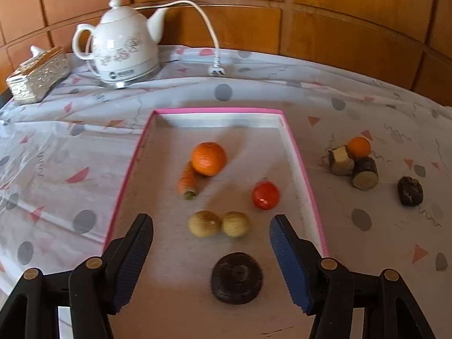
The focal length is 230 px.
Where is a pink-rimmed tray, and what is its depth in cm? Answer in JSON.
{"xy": [249, 152], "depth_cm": 29.2}
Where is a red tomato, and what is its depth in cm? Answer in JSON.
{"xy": [265, 195], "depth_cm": 22.0}
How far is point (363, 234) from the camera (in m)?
0.203
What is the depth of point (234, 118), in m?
0.325
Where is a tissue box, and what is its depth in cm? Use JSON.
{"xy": [39, 75], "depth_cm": 45.1}
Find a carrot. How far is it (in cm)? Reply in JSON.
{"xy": [188, 183], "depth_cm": 23.6}
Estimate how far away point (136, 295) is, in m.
0.168
